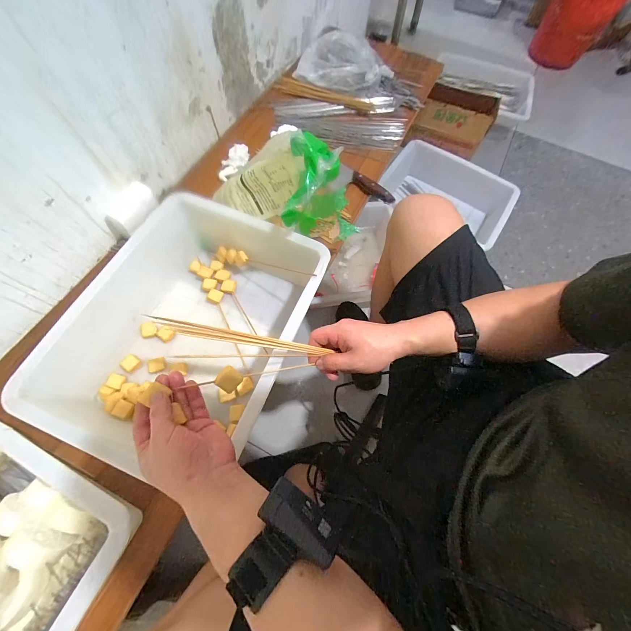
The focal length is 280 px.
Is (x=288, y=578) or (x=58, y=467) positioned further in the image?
(x=58, y=467)

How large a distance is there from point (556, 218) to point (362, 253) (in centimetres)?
80.5

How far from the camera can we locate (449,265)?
17.68 inches

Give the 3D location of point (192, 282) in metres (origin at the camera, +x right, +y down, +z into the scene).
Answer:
(-0.253, -0.069, 0.576)

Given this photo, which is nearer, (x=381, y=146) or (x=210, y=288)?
(x=210, y=288)

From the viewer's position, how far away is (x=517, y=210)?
1082 millimetres

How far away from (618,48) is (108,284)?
267.2 centimetres

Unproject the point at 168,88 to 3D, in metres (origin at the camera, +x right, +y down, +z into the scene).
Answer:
(-0.289, -0.447, 0.554)

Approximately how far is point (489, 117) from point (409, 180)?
39.1 cm

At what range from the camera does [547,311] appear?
34.4cm

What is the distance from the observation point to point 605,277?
323mm

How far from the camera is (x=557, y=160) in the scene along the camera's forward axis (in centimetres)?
122.7

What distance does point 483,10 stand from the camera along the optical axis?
1605 millimetres

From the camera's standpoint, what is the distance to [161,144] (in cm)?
60.1

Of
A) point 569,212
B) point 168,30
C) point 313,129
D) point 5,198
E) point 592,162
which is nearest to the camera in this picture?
point 5,198

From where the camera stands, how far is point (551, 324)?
347 mm

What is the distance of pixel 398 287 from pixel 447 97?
0.997m

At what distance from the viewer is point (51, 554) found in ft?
1.015

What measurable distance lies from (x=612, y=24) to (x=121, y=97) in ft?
7.931

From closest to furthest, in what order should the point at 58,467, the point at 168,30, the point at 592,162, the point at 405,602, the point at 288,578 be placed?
the point at 288,578 → the point at 405,602 → the point at 58,467 → the point at 168,30 → the point at 592,162

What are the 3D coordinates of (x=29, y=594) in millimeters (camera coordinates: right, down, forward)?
(-306, 298, 300)

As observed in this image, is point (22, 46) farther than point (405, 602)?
Yes

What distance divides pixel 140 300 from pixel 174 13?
514 mm
